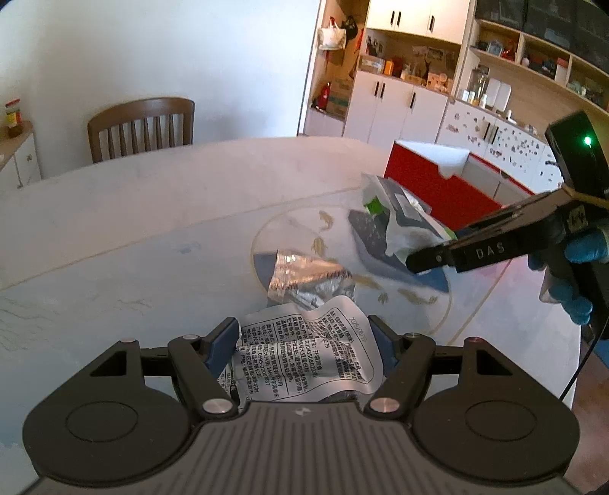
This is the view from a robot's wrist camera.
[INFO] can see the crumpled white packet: Yes.
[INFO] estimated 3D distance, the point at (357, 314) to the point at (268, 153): 19.6 in.
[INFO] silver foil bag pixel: (305, 277)
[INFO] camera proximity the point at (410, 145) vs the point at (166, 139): The point at (410, 145).
